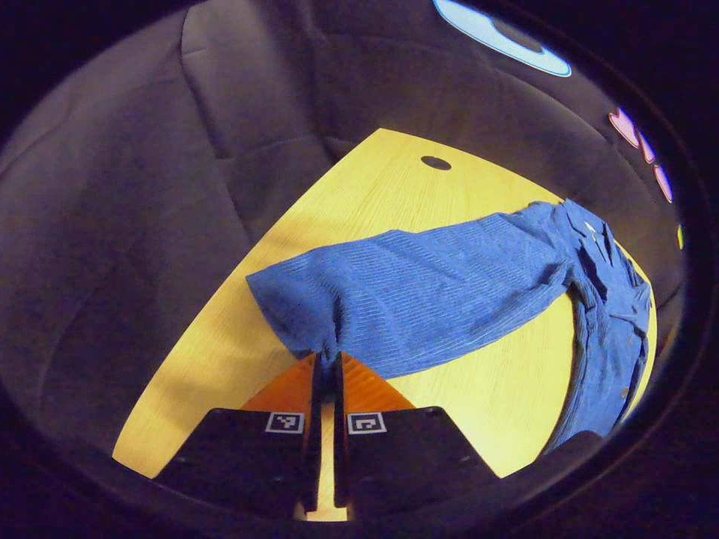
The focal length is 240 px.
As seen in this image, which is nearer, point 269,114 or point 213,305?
point 213,305

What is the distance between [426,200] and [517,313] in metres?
0.193

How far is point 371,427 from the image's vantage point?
2.60 inches

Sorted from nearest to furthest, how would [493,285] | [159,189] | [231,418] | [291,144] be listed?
1. [231,418]
2. [493,285]
3. [159,189]
4. [291,144]

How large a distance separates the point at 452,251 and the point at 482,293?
6.0 centimetres

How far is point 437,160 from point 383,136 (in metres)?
0.134

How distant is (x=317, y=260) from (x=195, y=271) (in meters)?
0.441

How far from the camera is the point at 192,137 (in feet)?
0.974

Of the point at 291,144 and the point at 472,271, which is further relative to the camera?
the point at 291,144

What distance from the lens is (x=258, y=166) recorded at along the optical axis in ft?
1.522

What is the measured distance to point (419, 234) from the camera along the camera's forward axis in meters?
0.243

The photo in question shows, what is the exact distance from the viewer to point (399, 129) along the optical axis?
1.523 ft

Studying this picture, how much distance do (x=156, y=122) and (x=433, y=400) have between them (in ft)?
1.852

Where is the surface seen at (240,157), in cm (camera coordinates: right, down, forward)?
(-24.3, -27.6, 41.3)

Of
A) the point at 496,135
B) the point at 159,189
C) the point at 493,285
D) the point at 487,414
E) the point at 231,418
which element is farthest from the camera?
the point at 496,135

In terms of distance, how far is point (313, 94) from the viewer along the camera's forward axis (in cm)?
41.0

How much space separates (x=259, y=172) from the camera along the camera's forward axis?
0.476 metres

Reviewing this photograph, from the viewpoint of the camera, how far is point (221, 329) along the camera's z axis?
161 mm

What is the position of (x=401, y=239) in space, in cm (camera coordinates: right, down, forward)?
(4.2, -3.4, 23.1)

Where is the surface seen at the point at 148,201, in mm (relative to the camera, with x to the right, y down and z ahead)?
(-382, -151, 296)

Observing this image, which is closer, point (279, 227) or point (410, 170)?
point (279, 227)

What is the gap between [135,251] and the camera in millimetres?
315

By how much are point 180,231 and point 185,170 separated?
15.0 centimetres
